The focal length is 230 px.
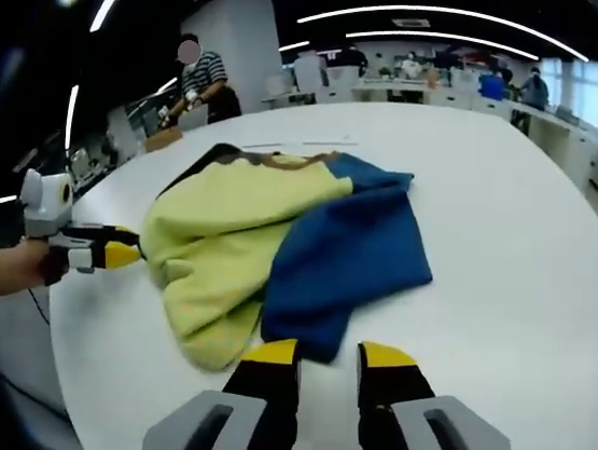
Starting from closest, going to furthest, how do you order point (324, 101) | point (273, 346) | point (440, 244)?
1. point (273, 346)
2. point (440, 244)
3. point (324, 101)

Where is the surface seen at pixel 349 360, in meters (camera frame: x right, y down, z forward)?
(0.026, 0.075, 0.108)

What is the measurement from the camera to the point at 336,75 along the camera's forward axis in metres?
1.939

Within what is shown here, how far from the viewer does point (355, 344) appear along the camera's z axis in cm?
11.5

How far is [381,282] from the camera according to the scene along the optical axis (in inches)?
5.43

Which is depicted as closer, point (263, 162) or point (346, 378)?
point (346, 378)

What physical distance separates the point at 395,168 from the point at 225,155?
0.275 m

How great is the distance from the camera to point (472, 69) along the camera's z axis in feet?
9.224

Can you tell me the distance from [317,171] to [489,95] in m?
2.287

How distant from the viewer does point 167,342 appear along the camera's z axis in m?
0.137

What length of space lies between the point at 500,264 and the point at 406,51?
561.8 centimetres

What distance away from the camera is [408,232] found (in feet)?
0.555

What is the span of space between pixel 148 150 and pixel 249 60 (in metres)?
2.067

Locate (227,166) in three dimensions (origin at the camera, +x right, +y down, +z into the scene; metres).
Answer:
(-0.112, -0.090, 0.338)

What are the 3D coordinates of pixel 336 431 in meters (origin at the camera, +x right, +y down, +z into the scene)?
(0.015, 0.101, 0.078)

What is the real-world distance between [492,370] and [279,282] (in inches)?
5.60

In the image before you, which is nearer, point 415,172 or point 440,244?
point 440,244

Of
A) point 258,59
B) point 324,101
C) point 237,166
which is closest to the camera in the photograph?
point 237,166

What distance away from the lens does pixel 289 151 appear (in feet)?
1.290

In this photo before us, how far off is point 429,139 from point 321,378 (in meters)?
0.395

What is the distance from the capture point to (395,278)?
139 millimetres

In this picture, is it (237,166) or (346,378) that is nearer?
(346,378)

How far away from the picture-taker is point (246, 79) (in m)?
2.372
